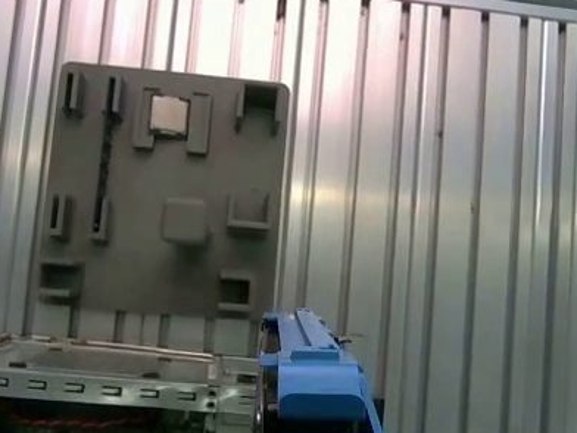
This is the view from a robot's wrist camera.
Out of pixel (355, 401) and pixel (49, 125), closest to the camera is pixel (355, 401).
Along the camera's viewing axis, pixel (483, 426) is 53.6 centimetres out.
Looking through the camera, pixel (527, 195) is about 56.8 centimetres away.
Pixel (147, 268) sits 51.0 centimetres from the camera.
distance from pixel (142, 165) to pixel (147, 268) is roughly 9.2 centimetres
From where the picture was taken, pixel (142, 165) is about 52.0 centimetres away.
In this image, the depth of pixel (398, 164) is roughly 55.9 centimetres.
